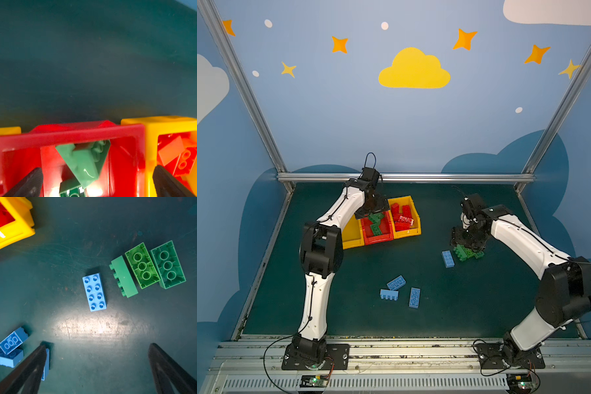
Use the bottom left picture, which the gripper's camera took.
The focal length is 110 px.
### Would moving the gripper 16 centimetres in its pointing direction leave it still before the light blue lego @ (94, 292)?
no

### Are you pointing at the light blue lego @ (94, 292) closely enough that the miss is under 3 centimetres?
yes

